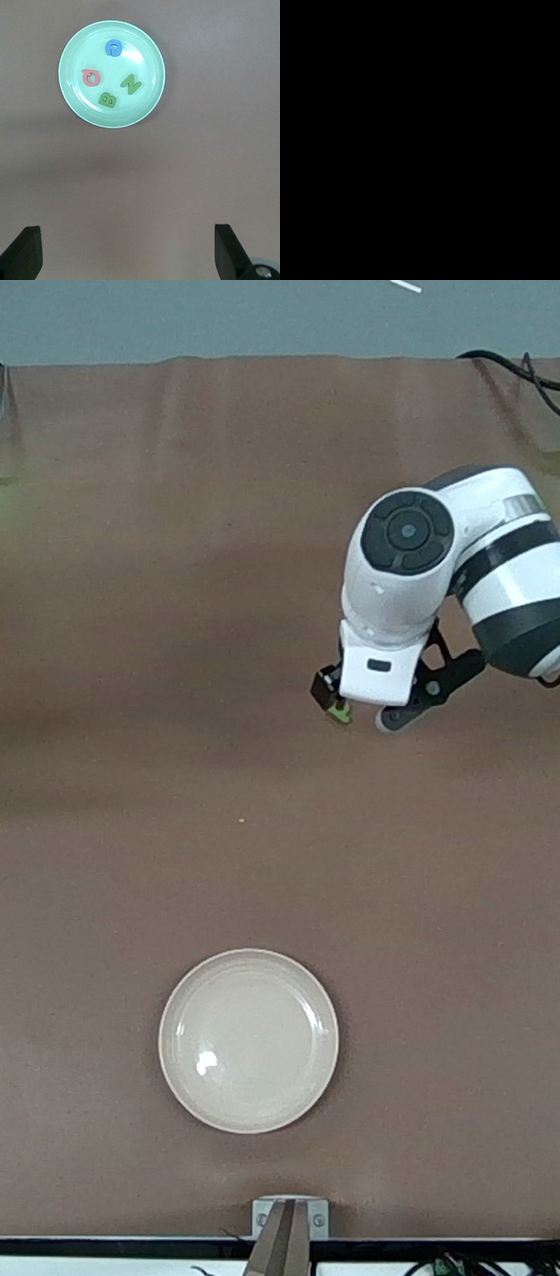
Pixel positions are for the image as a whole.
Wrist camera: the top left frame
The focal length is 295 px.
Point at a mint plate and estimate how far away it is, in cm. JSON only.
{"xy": [73, 92], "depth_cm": 56.3}
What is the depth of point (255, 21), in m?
0.550
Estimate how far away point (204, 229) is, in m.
0.625
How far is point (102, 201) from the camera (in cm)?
61.6
